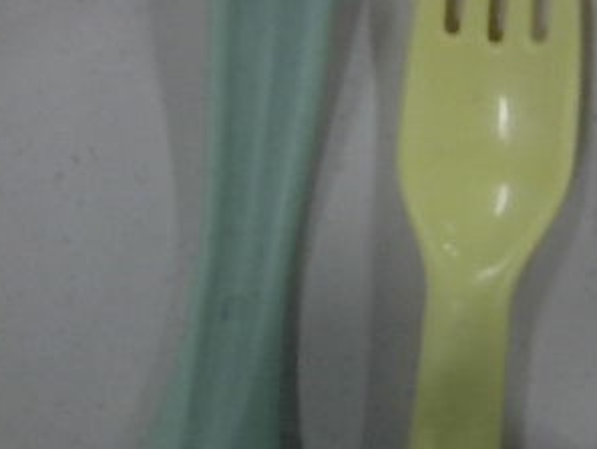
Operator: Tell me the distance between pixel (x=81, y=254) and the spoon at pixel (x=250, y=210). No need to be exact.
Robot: Going straight from pixel (x=81, y=254) to the spoon at pixel (x=250, y=210) covers 1 inch.
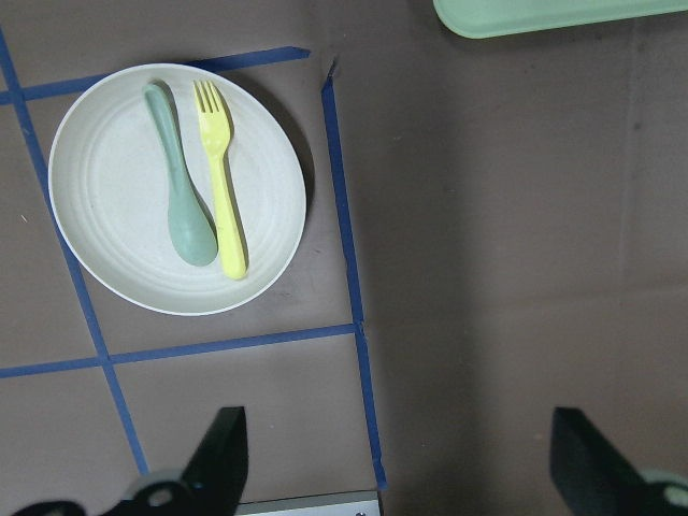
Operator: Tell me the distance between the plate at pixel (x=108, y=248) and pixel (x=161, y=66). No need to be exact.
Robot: Going straight from the plate at pixel (x=108, y=248) to pixel (x=161, y=66) covers 6 inches.
